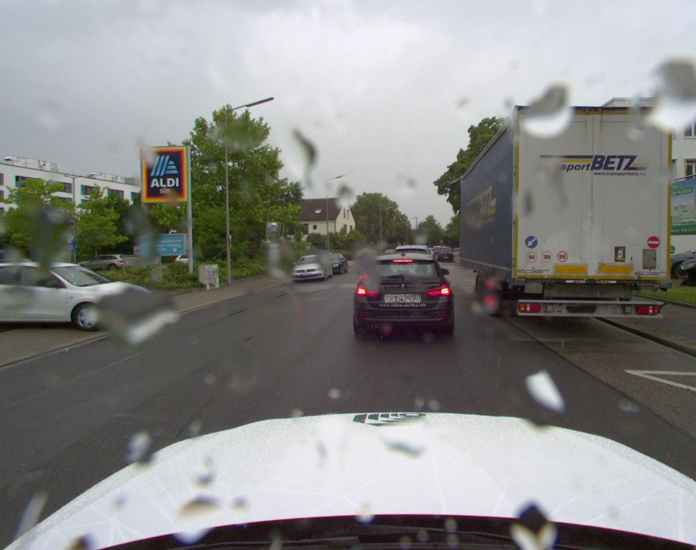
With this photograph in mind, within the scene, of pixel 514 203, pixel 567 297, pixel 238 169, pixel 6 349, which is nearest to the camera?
pixel 514 203

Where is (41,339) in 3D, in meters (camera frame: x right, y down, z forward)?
(-6.05, 1.23, 9.49)

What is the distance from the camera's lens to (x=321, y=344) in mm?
7166

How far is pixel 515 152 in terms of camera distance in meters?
7.01

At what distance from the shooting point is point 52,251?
64.7m

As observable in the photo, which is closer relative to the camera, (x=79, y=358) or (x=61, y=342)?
(x=79, y=358)

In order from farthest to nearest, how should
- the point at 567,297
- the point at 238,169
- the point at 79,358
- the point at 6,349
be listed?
the point at 238,169 > the point at 567,297 > the point at 6,349 > the point at 79,358

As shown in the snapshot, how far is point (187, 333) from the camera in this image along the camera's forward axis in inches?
361

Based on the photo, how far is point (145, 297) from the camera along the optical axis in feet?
36.5

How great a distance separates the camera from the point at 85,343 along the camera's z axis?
909 centimetres

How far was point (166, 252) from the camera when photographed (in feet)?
67.1

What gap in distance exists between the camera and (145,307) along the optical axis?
35.9 ft

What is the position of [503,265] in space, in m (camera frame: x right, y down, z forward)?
(2.80, -0.17, 7.76)

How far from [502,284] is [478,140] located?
10.0ft

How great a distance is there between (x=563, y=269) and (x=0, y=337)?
10.8 meters

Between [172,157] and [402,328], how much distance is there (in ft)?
53.7

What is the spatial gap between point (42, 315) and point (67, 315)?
1.68 feet

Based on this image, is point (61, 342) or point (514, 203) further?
point (61, 342)

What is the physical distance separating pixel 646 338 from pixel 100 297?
10875mm

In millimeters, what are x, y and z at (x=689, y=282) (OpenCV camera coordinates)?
(11606, 253, 14199)

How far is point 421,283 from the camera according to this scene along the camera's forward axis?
23.2ft

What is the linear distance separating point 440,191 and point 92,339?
33870 mm

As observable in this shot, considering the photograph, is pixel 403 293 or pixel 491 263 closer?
pixel 403 293
